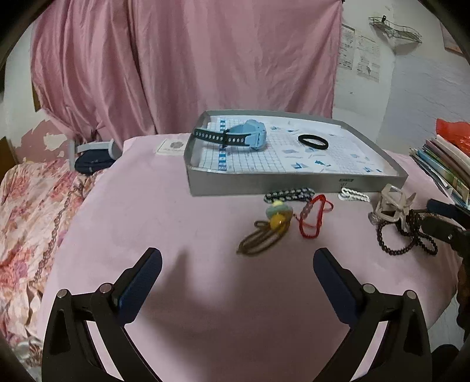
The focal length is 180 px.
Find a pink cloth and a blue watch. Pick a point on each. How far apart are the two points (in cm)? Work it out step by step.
Pink cloth: pixel (121, 69), depth ≈ 47.4 cm
Blue watch: pixel (248, 134), depth ≈ 24.1 cm
Difference across the image ≈ 63.9 cm
Depth difference = 47.4 - 24.1 = 23.3 cm
Total distance = √(difference across the image² + depth difference²) = √(63.9² + 23.3²) = 68.0 cm
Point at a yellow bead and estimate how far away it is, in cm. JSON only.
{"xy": [278, 219], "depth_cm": 15.4}
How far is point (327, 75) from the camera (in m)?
0.631
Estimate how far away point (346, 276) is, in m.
0.069
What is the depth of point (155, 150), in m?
0.270
